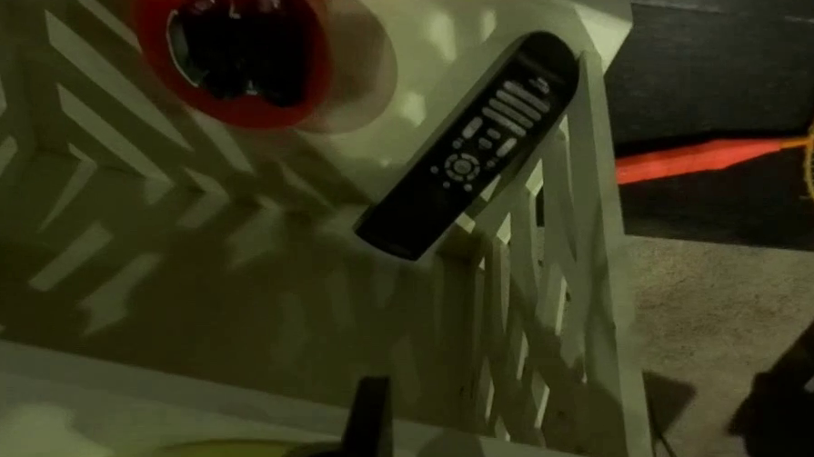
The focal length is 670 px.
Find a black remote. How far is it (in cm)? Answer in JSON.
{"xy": [469, 151], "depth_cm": 48.9}
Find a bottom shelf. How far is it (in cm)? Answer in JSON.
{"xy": [444, 78], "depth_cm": 47.0}
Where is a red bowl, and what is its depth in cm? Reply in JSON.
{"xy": [225, 106], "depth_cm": 44.4}
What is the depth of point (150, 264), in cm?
52.0
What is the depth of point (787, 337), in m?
1.496
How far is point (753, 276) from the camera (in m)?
1.352
